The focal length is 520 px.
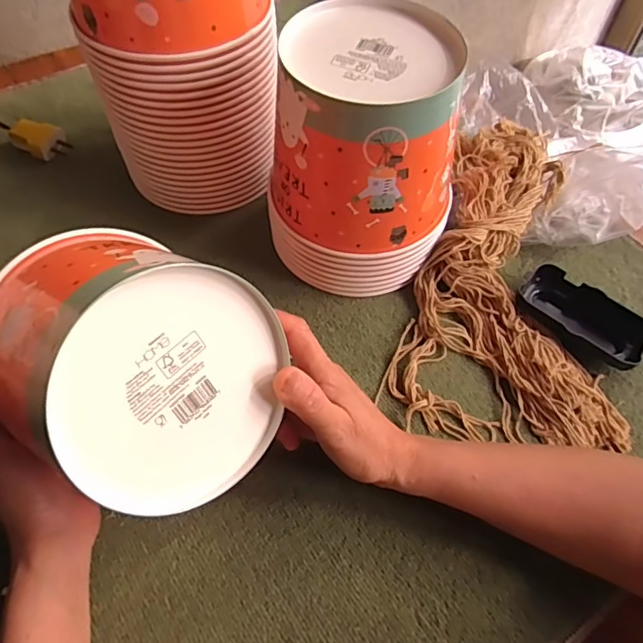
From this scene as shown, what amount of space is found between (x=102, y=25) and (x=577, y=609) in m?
0.529

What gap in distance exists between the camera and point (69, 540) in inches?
12.96

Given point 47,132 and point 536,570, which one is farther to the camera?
point 47,132

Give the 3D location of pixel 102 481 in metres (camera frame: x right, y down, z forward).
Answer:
(-0.105, 0.077, 0.255)

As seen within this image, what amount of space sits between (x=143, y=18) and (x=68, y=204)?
0.756ft

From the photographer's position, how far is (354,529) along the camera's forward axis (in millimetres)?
375

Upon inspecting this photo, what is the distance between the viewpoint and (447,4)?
1007 millimetres

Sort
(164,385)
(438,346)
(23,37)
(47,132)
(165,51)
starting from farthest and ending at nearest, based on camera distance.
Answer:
1. (23,37)
2. (47,132)
3. (438,346)
4. (165,51)
5. (164,385)

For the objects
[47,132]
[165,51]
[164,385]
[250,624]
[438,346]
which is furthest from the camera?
[47,132]

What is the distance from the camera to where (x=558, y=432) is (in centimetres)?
40.3

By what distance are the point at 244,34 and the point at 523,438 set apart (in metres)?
0.384

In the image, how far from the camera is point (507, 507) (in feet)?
1.120

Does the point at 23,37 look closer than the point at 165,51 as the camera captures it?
No

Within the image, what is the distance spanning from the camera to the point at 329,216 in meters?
0.403

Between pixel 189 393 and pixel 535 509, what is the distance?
0.231 meters

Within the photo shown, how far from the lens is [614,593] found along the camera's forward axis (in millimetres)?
355

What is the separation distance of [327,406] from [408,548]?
13.4 centimetres

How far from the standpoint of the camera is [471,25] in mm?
1094

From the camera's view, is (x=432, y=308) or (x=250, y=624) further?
(x=432, y=308)

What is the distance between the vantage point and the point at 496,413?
0.417 metres

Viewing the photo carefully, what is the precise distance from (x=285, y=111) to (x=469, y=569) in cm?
34.4

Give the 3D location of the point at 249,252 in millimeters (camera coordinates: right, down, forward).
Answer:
(-69, -67, 500)

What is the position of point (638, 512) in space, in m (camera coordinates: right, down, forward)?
(0.196, 0.118, 0.322)
